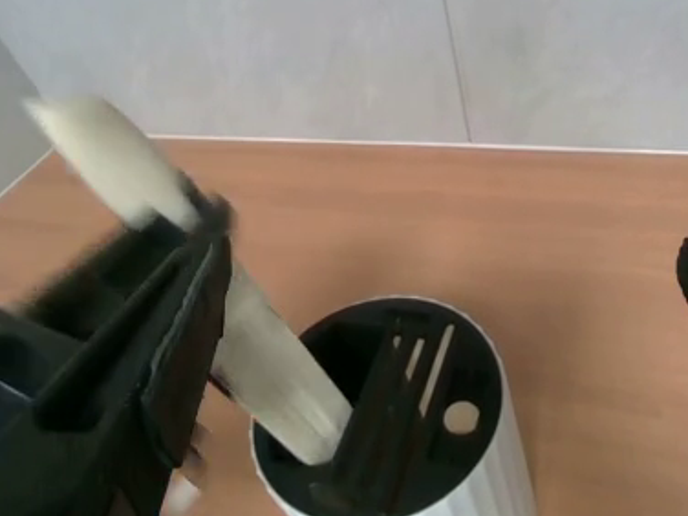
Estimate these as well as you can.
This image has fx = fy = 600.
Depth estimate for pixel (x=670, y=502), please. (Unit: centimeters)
It's roughly 43.2 centimeters from the lens.
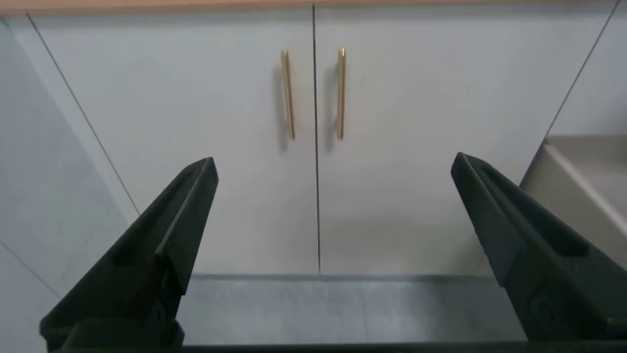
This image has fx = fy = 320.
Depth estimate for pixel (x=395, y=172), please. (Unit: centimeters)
It's roughly 62.9 centimeters from the lens.
